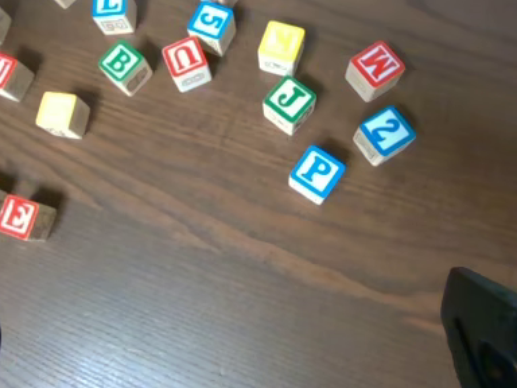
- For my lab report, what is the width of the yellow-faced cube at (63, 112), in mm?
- 39 millimeters
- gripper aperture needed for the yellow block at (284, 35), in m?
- 0.030 meters
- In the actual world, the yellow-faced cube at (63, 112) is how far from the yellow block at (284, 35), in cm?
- 19.0 centimeters
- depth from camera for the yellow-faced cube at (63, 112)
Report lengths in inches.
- 14.2 inches
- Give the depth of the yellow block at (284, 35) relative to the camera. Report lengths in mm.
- 346 millimeters
